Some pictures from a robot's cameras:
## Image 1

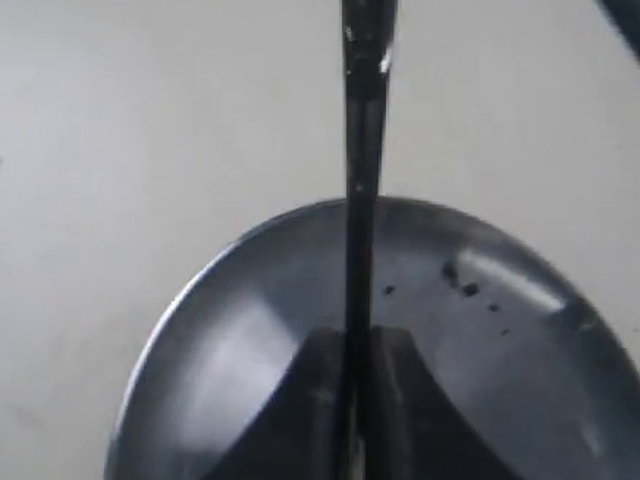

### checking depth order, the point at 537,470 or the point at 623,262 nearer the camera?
point at 537,470

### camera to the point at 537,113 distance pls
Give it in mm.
466

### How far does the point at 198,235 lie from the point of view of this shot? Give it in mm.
357

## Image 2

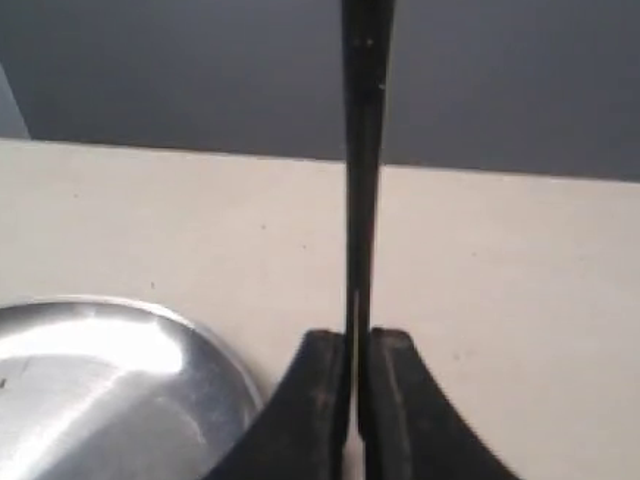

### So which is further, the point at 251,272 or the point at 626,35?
point at 626,35

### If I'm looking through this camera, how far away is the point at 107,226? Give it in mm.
468

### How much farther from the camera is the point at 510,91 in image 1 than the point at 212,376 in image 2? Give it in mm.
136

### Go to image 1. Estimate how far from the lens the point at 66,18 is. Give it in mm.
384

